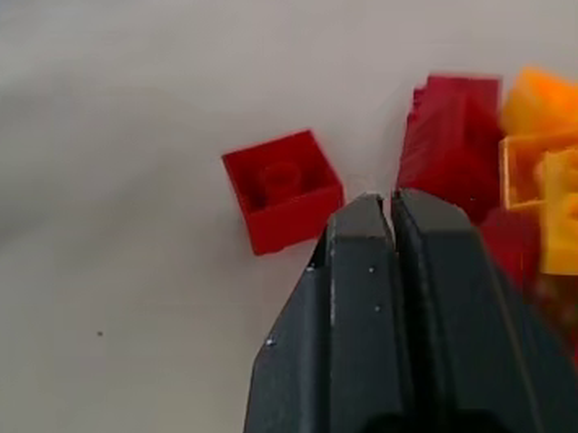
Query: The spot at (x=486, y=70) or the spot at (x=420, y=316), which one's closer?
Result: The spot at (x=420, y=316)
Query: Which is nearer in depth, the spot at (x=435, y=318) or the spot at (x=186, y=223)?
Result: The spot at (x=435, y=318)
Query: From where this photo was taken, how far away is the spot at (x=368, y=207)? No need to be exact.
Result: About 89 mm
